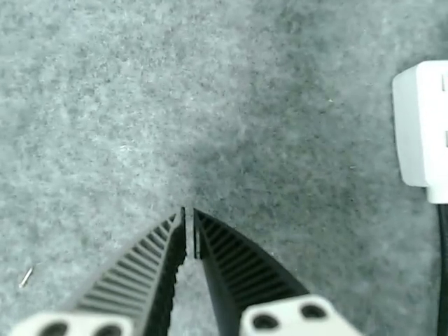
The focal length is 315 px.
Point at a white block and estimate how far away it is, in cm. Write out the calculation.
Pixel: (420, 126)
Endpoints: (419, 63), (419, 186)
Apparent size = 186 - 63 = 123 px
Actual size ≈ 4.9 cm
Distance from the camera = focal length × actual size / apparent size = 315 × 4.9 / 123 = 12.5 cm
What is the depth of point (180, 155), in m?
0.144
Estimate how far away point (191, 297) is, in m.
0.142
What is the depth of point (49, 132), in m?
0.147
